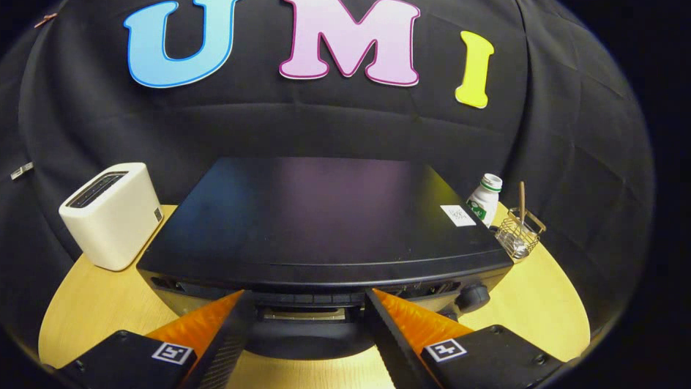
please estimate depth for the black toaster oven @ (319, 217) approximately 20.8 cm
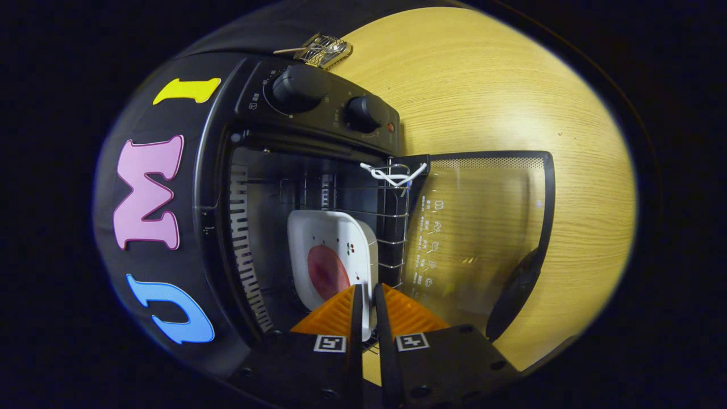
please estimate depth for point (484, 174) approximately 13.8 cm
